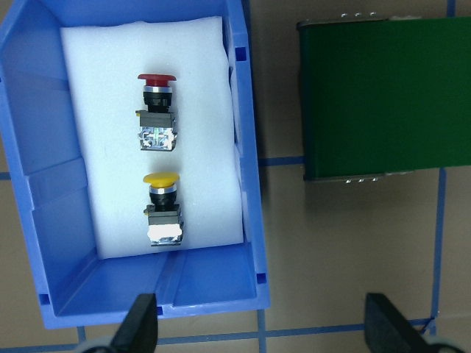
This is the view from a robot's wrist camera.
The side of the gripper that the yellow button is on is the left.
The gripper-frame vertical offset from the gripper line to the yellow button comes out to 3.3 cm up.
The along-axis distance from the fingertips to the yellow button works out to 20.4 cm.
